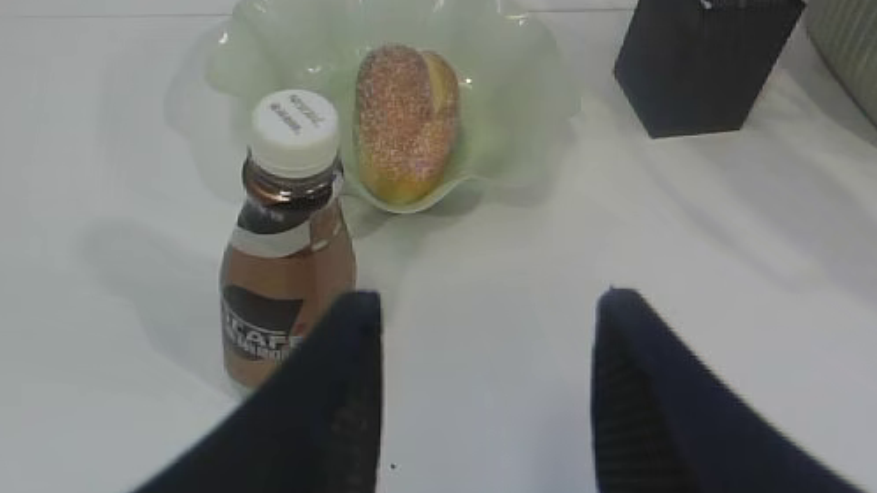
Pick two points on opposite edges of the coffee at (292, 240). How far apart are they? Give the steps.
Actual span ≈ 4.8 cm
Endpoints: (229, 240), (351, 240)
Span in pixels = 351 − 229 = 122 px
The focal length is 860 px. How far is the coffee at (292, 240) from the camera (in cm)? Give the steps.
Distance = focal length × actual span ÷ span in pixels = 860 × 4.8 ÷ 122 = 33.8 cm
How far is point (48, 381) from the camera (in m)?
0.399
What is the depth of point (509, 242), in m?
0.500
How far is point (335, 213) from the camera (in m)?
0.341
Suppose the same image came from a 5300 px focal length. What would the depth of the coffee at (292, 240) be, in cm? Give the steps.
Distance = focal length × actual span ÷ span in pixels = 5300 × 4.8 ÷ 122 = 208.5 cm
